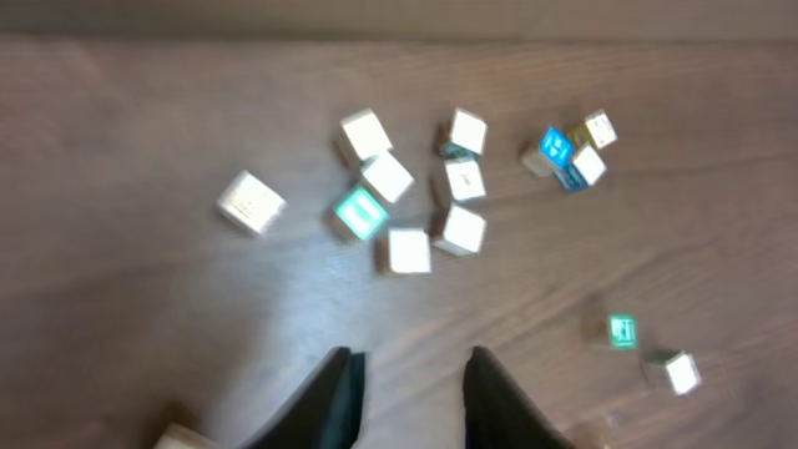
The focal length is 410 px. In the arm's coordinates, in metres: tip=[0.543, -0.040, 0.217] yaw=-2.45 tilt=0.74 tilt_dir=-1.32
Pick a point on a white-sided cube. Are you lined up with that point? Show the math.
White-sided cube: pixel (251, 203)
Spot straight below the gripper: (289, 325)
Offset right in the picture ≈ -0.034 m
Offset up in the picture ≈ 0.081 m
Picture right, in the arm's axes = (cos(yaw), sin(yaw)) = (cos(-2.45), sin(-2.45)) = (-0.770, -0.638)
Picture up, in the arm's axes = (-sin(yaw), cos(yaw)) = (0.638, -0.770)
Move = offset right × picture right + offset up × picture up = -0.034 × (-0.770, -0.638) + 0.081 × (0.638, -0.770) = (0.078, -0.041) m
Target = tip + move = (0.543, -0.040) + (0.078, -0.041) = (0.621, -0.081) m
Length of the move = √(0.078² + (-0.041)²) = 0.088 m
Lined up (within 0.02 m)? 0.088 ≥ 0.02, so no
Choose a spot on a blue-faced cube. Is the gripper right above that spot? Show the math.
Blue-faced cube: pixel (546, 156)
Spot straight below the gripper: (289, 325)
Offset right in the picture ≈ 0.216 m
Offset up in the picture ≈ 0.151 m
Picture right, in the arm's axes = (cos(yaw), sin(yaw)) = (cos(-2.45), sin(-2.45)) = (-0.770, -0.638)
Picture up, in the arm's axes = (-sin(yaw), cos(yaw)) = (0.638, -0.770)
Move = offset right × picture right + offset up × picture up = 0.216 × (-0.770, -0.638) + 0.151 × (0.638, -0.770) = (-0.070, -0.254) m
Target = tip + move = (0.543, -0.040) + (-0.070, -0.254) = (0.473, -0.294) m
Length of the move = √((-0.070)² + (-0.254)²) = 0.263 m
Lined up (within 0.02 m)? 0.263 ≥ 0.02, so no
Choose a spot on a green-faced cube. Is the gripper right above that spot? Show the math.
Green-faced cube: pixel (358, 212)
Spot straight below the gripper: (289, 325)
Offset right in the picture ≈ 0.041 m
Offset up in the picture ≈ 0.082 m
Picture right, in the arm's axes = (cos(yaw), sin(yaw)) = (cos(-2.45), sin(-2.45)) = (-0.770, -0.638)
Picture up, in the arm's axes = (-sin(yaw), cos(yaw)) = (0.638, -0.770)
Move = offset right × picture right + offset up × picture up = 0.041 × (-0.770, -0.638) + 0.082 × (0.638, -0.770) = (0.021, -0.089) m
Target = tip + move = (0.543, -0.040) + (0.021, -0.089) = (0.564, -0.129) m
Length of the move = √(0.021² + (-0.089)²) = 0.091 m
Lined up (within 0.02 m)? 0.091 ≥ 0.02, so no
